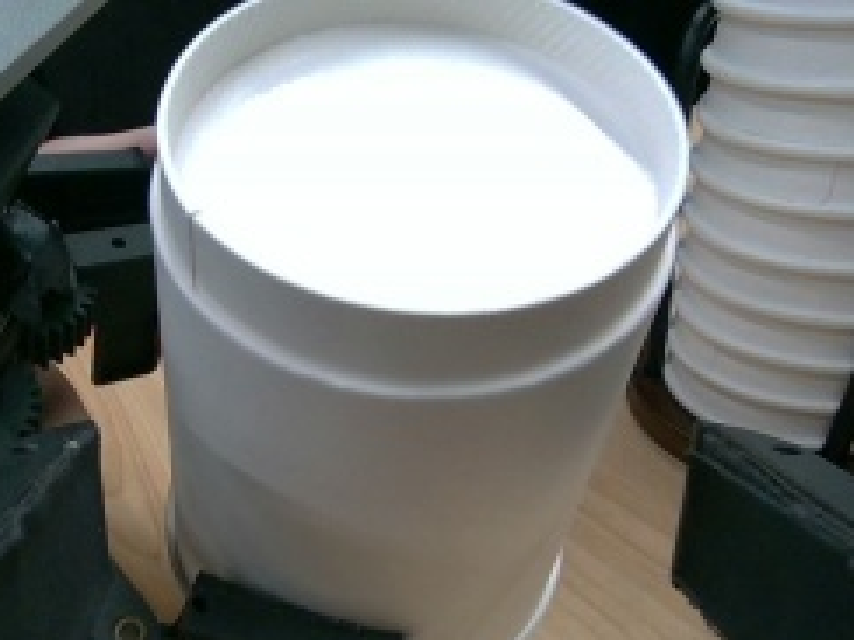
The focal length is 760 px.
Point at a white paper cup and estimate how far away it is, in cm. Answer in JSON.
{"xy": [393, 407], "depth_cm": 7.2}
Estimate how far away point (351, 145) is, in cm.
8.1
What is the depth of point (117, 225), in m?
0.169
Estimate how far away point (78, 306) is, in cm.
14.4
